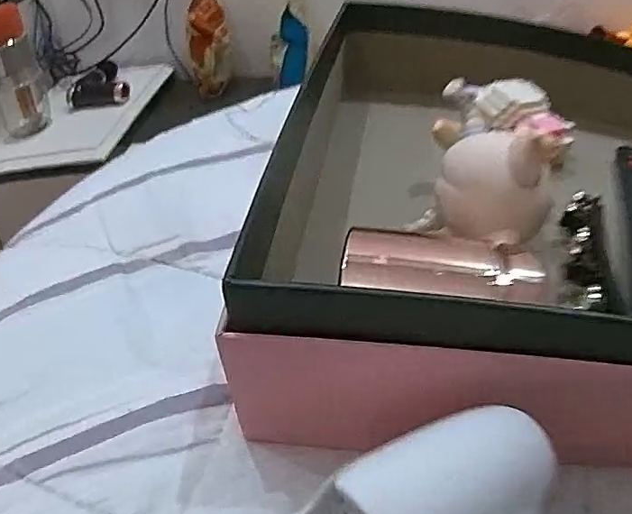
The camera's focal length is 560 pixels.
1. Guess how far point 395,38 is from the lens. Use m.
0.297m
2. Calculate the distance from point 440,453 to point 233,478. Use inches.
2.7in
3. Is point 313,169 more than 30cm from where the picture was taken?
No
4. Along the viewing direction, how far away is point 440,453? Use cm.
9.6cm
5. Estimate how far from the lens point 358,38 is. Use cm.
29.8cm
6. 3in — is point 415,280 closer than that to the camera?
No
